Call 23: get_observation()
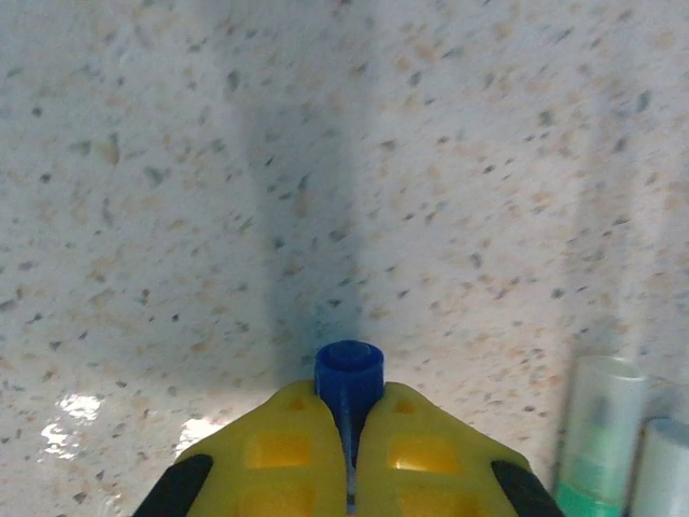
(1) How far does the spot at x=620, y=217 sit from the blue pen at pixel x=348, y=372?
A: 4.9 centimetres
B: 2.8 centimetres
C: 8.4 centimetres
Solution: C
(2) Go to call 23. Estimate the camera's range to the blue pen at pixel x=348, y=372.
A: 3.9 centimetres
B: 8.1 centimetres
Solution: B
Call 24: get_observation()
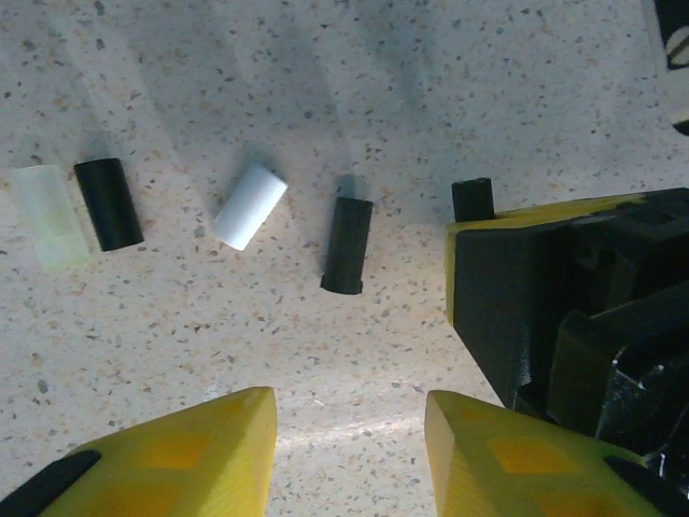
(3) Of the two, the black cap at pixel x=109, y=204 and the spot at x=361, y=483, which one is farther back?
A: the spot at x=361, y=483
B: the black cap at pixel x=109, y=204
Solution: A
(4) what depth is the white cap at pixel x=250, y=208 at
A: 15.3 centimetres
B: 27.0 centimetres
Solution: A
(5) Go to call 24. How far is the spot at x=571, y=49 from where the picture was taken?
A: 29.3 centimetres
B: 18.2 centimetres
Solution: B
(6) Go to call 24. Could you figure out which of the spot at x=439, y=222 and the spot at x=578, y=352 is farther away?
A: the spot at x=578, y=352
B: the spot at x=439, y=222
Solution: B
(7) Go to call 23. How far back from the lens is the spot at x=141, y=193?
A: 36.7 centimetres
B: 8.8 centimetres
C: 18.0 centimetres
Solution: B
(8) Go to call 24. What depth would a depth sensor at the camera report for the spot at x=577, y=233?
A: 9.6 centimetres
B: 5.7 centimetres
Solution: A
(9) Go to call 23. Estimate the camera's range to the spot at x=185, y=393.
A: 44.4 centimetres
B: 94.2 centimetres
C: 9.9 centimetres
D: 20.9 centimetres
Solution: C
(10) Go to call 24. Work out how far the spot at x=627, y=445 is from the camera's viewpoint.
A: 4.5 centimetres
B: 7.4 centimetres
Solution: B
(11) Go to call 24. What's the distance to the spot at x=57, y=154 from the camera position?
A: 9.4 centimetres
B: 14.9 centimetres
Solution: B
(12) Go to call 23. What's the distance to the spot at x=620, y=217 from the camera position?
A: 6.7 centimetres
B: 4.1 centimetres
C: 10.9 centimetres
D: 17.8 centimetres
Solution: C
